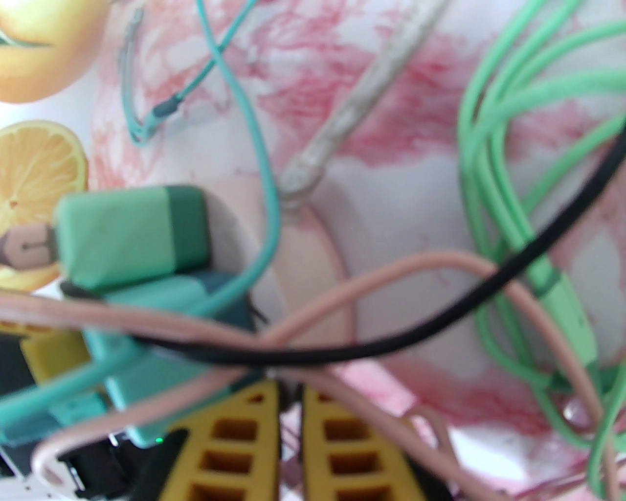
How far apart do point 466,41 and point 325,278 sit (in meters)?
0.08

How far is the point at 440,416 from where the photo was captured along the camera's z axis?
0.08m

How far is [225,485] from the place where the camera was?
0.04m

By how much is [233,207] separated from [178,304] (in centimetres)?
3.1

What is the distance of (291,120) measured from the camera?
10.9cm

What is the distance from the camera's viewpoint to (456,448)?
0.262ft

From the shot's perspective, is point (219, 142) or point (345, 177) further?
point (219, 142)

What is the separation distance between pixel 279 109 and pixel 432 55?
59mm

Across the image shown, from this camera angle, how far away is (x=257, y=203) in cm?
9.4

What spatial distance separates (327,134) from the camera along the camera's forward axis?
83 mm

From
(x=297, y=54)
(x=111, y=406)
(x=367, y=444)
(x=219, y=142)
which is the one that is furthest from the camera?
(x=219, y=142)

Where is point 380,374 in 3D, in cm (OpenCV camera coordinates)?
(2.9, 4.5, 9.9)

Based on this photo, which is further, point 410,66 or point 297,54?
point 297,54

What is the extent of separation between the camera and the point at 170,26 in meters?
0.17

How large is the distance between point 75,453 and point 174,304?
34.1 centimetres

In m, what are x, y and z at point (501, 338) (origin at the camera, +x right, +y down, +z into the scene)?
(0.055, 0.026, 0.069)

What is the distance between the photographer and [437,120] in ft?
0.24

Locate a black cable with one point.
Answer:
[439,323]
